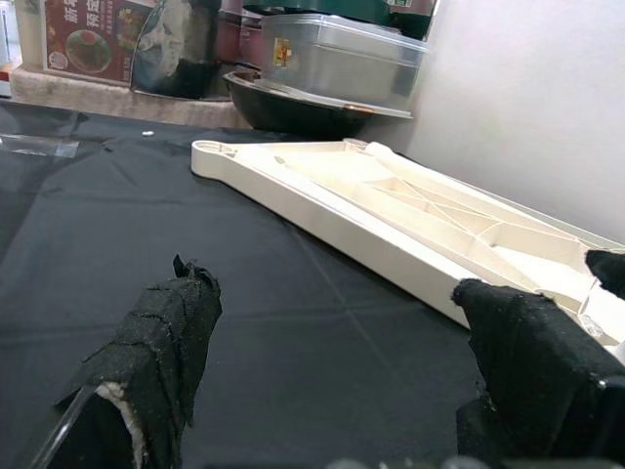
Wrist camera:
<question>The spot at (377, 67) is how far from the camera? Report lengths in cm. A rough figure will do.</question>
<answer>Roughly 79 centimeters.</answer>
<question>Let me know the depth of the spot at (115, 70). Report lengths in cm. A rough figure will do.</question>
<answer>Roughly 92 centimeters.</answer>
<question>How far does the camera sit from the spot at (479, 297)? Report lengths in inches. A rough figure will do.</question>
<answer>Roughly 4 inches.</answer>
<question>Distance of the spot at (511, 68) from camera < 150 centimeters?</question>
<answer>Yes.</answer>
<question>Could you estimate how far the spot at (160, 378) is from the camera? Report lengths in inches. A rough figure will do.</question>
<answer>Roughly 3 inches.</answer>
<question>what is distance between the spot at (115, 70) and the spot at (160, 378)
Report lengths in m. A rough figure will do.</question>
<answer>Roughly 1.04 meters.</answer>
